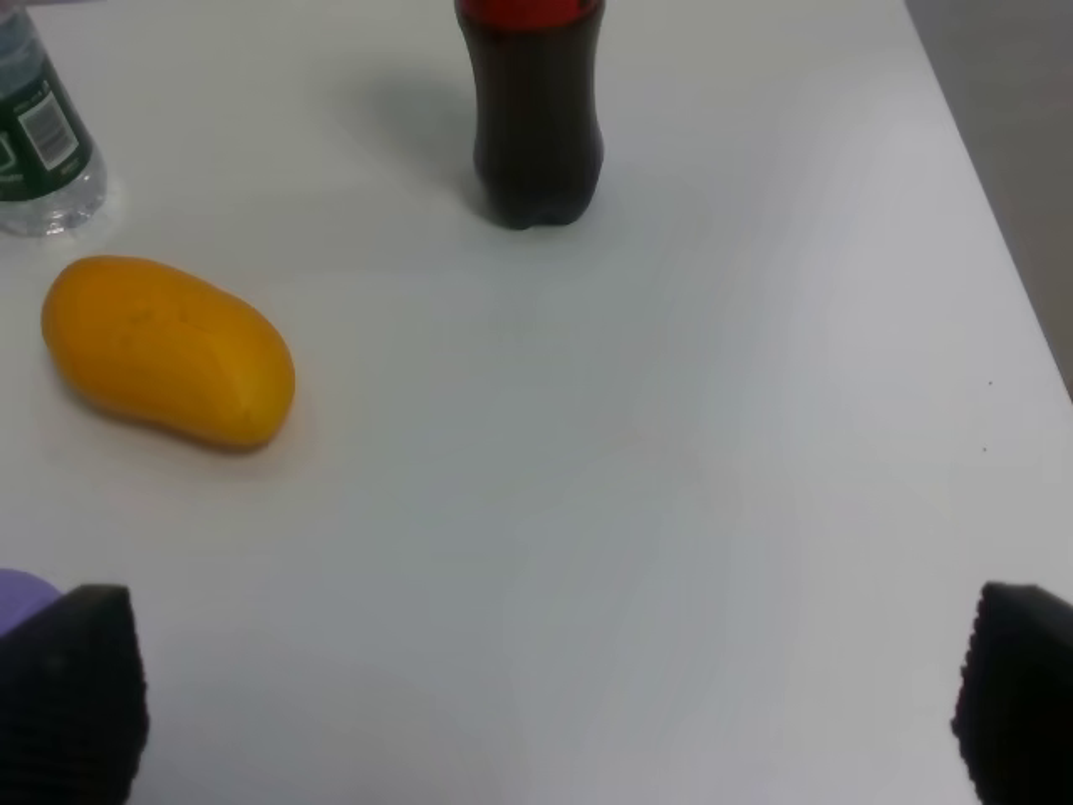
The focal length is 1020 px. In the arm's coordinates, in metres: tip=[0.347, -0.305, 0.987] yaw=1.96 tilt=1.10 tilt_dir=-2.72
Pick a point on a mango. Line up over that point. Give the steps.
Mango: at (165, 351)
Going straight down, the gripper lands: below the picture
Gap right in the picture ≈ -0.149 m
Gap up in the picture ≈ 0.221 m
Picture right, in the arm's axes = (cos(yaw), sin(yaw)) = (cos(1.96), sin(1.96)) = (-0.379, 0.925)
Picture up, in the arm's axes = (-sin(yaw), cos(yaw)) = (-0.925, -0.379)
Move = gap right × picture right + gap up × picture up = -0.149 × (-0.379, 0.925) + 0.221 × (-0.925, -0.379) = (-0.148, -0.222) m
Target = tip + move = (0.347, -0.305) + (-0.148, -0.222) = (0.199, -0.527) m
Distance to move = √((-0.148)² + (-0.222)²) = 0.267 m
Lined up already (within 0.02 m)? 0.267 ≥ 0.02, so no
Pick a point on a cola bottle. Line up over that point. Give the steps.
Cola bottle: at (539, 151)
Going straight down, the gripper lands: below the picture
Gap right in the picture ≈ -0.002 m
Gap up in the picture ≈ 0.334 m
Picture right, in the arm's axes = (cos(yaw), sin(yaw)) = (cos(1.96), sin(1.96)) = (-0.379, 0.925)
Picture up, in the arm's axes = (-sin(yaw), cos(yaw)) = (-0.925, -0.379)
Move = gap right × picture right + gap up × picture up = -0.002 × (-0.379, 0.925) + 0.334 × (-0.925, -0.379) = (-0.308, -0.128) m
Target = tip + move = (0.347, -0.305) + (-0.308, -0.128) = (0.039, -0.433) m
Distance to move = √((-0.308)² + (-0.128)²) = 0.334 m
Lined up already (within 0.02 m)? 0.334 ≥ 0.02, so no
